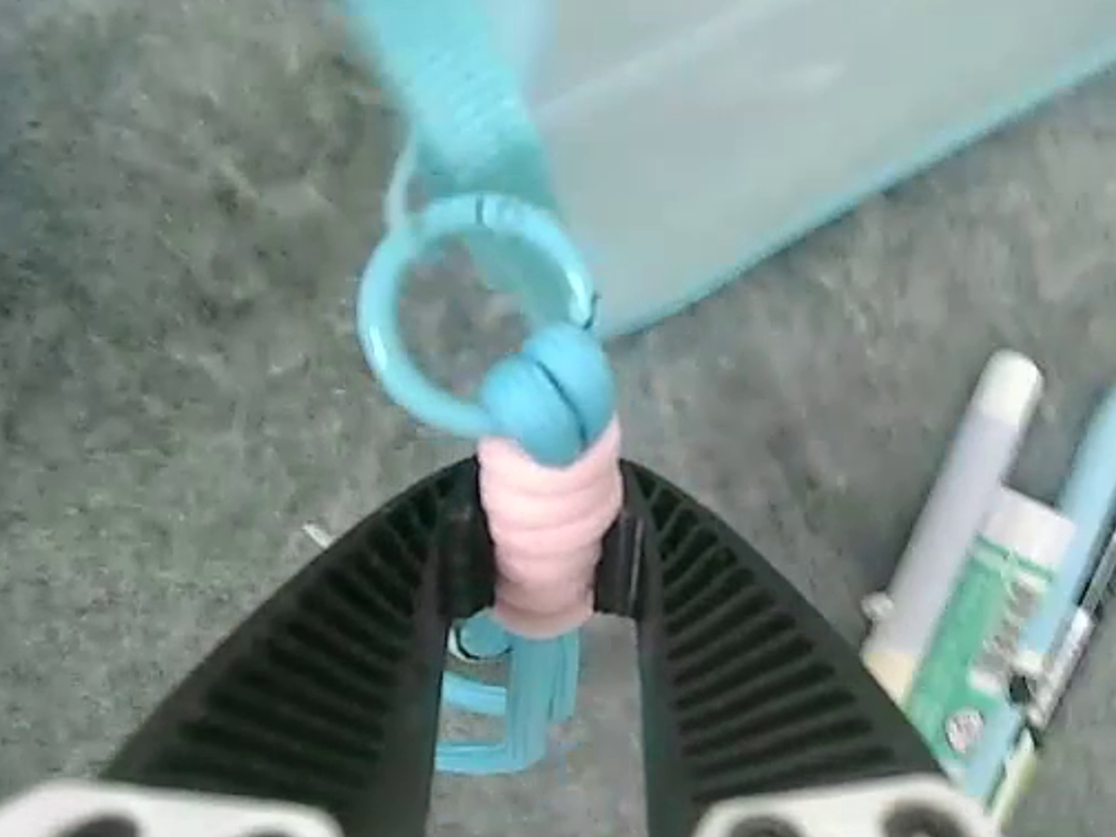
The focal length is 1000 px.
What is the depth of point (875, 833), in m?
0.074
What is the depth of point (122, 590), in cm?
20.5
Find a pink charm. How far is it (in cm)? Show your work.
Position in the image: (550, 534)
Edges: (493, 540), (609, 525)
Size in pixels = sqrt((609 - 493)^2 + (540 - 525)^2) = 117 px
Real size ≈ 1.4 cm
Depth = focal length * real size / size in pixels = 1000 * 1.4 / 117 = 12.0 cm
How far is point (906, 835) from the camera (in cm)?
7.5
